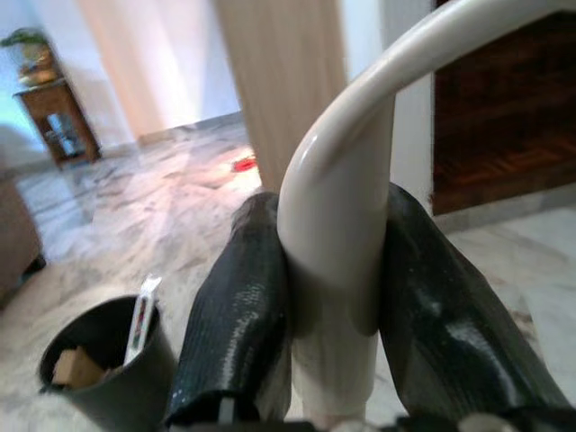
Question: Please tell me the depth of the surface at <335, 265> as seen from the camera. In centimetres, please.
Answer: I'd estimate 6.5 cm.

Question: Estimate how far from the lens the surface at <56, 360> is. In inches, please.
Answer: It's 33.4 in away.

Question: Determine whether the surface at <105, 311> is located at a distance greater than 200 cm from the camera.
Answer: No.

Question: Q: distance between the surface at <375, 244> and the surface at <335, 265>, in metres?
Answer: I'd say 0.008 m.

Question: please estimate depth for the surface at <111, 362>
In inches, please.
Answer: Depth: 37.7 in.

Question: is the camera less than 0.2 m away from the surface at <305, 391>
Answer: Yes.

